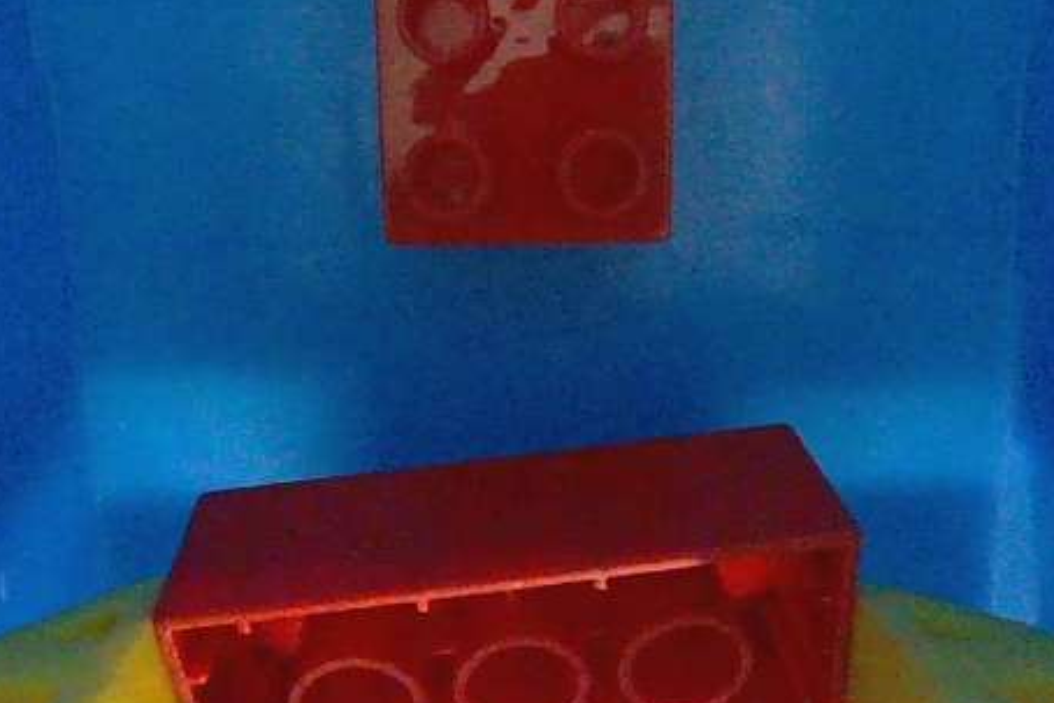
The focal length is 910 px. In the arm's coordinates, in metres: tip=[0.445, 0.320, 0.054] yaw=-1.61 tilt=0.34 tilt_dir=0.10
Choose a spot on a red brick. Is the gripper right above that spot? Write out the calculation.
Red brick: at (507, 622)
Spot straight below the gripper: (523, 634)
Offset right in the picture ≈ -0.001 m
Offset up in the picture ≈ 0.004 m
Picture right, in the arm's axes = (cos(yaw), sin(yaw)) = (cos(-1.61), sin(-1.61)) = (-0.039, -0.999)
Picture up, in the arm's axes = (-sin(yaw), cos(yaw)) = (0.999, -0.039)
Move = offset right × picture right + offset up × picture up = -0.001 × (-0.039, -0.999) + 0.004 × (0.999, -0.039) = (0.004, 0.001) m
New position = tip + move = (0.445, 0.320) + (0.004, 0.001) = (0.449, 0.321) m
Distance to move = √(0.004² + 0.001²) = 0.004 m
Lined up (within 0.02 m)? 0.004 < 0.02, so yes
